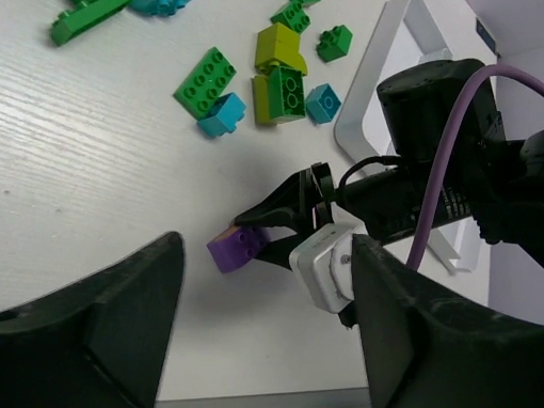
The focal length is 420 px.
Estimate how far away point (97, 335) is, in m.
0.082
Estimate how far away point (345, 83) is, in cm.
52.9
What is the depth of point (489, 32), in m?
0.888
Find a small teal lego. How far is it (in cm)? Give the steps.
Position in the image: (228, 110)
Opposite edges: (208, 135), (240, 99)
Size in the image = sqrt((240 - 208)**2 + (135 - 99)**2) = 48 px
True size ~ 4.3 cm
Depth = focal length * true size / size in the image = 420 * 4.3 / 48 = 37.6 cm
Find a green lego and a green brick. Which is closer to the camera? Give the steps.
Green lego: pixel (197, 94), depth ~ 36.9 cm
Green brick: pixel (292, 15), depth ~ 44.2 cm
Comparison: 36.9 < 44.2
Answer: green lego
